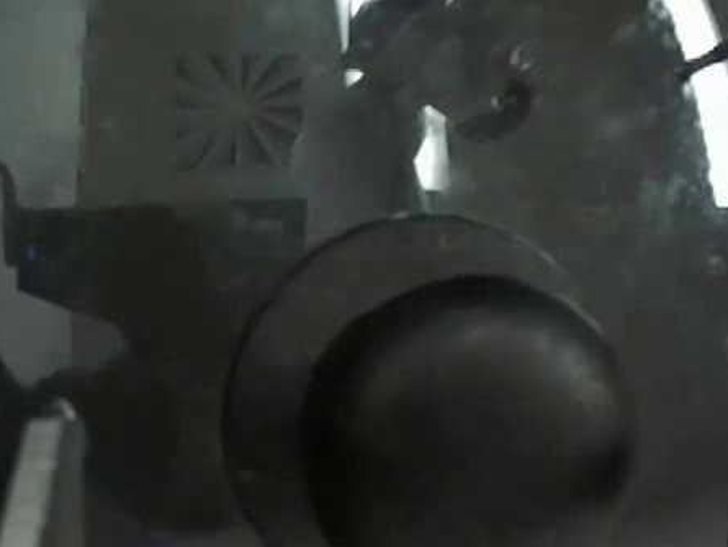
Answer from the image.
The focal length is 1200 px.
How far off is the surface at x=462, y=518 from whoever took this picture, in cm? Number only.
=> 15.8
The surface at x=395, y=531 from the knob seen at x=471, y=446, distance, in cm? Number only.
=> 1.5
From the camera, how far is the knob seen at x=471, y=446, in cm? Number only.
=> 15.8
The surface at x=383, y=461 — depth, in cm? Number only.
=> 15.7
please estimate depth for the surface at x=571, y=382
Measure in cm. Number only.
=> 16.2
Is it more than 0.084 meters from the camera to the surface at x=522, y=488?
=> Yes
